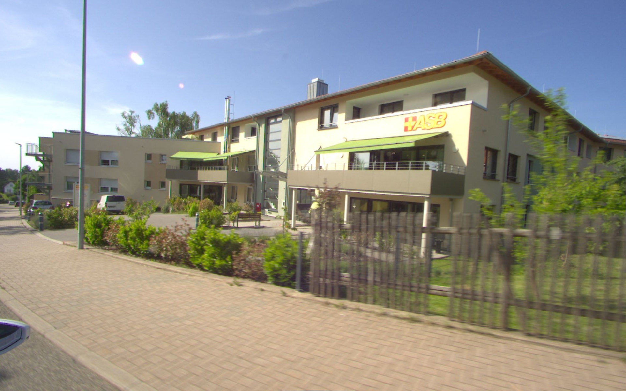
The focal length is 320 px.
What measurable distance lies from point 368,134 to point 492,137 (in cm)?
669

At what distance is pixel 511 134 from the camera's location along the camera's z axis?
60.3 ft

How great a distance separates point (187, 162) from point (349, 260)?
2969cm

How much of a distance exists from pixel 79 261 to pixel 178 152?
2931 cm

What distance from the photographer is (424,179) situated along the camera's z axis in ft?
43.6

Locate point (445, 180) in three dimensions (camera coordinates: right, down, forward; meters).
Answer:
(5.73, -0.89, 13.89)

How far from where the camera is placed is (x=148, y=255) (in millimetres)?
8401

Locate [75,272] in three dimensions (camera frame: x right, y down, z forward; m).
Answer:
(-5.00, 1.44, 6.72)

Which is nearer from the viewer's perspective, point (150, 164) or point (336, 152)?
point (336, 152)

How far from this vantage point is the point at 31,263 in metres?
7.74

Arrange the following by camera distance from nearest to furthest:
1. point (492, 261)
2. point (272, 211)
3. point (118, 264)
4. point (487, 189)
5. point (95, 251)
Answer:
1. point (118, 264)
2. point (95, 251)
3. point (492, 261)
4. point (487, 189)
5. point (272, 211)

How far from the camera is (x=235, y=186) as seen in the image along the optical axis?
33.8 m

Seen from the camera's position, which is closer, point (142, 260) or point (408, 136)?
point (142, 260)

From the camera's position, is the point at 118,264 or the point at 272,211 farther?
the point at 272,211

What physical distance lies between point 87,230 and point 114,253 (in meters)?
3.50

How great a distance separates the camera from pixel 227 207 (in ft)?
91.6

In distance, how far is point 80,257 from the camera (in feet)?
27.4

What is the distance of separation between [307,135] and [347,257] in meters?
13.8

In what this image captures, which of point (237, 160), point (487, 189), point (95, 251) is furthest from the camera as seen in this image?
point (237, 160)

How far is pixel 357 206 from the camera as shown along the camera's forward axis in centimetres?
2327

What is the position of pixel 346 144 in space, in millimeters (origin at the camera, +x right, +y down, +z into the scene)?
(2077, -3436, 19901)

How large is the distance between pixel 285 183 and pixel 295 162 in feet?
6.05

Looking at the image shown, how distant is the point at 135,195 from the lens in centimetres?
3586
